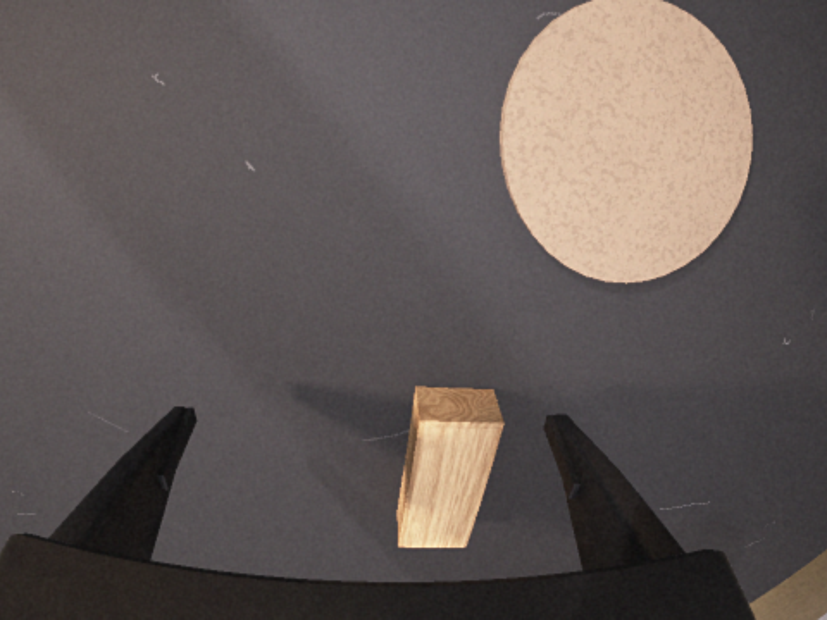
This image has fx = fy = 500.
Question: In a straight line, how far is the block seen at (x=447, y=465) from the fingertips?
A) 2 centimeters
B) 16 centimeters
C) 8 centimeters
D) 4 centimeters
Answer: D) 4 centimeters

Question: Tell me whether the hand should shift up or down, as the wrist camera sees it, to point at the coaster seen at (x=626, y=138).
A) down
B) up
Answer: B) up

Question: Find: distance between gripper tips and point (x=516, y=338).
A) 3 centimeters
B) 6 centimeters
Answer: B) 6 centimeters

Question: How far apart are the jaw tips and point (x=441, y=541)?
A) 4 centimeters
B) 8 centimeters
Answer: B) 8 centimeters

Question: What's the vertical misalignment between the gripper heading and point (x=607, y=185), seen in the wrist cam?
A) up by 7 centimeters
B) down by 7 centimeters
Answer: A) up by 7 centimeters

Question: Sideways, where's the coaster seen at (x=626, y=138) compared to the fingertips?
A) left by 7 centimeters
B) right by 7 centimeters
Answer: B) right by 7 centimeters

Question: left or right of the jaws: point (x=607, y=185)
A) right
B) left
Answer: A) right

